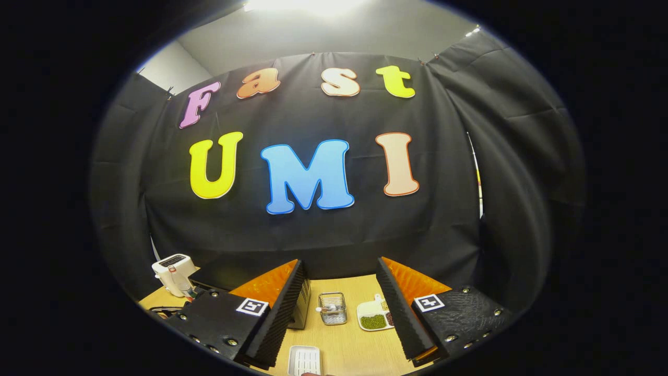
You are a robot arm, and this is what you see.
1. Does the camera see the spot at pixel (392,224) at a greater distance than the spot at pixel (334,302)?
yes
2. How far off is the spot at pixel (327,221) from whoever took this picture? I need it in cm. Answer in a sentence.
The distance between the lens and the spot at pixel (327,221) is 62.0 cm.
3. i need the depth for the spot at pixel (331,113)
I need it in cm. Answer in a sentence.
The z-distance from the camera to the spot at pixel (331,113) is 62.1 cm.
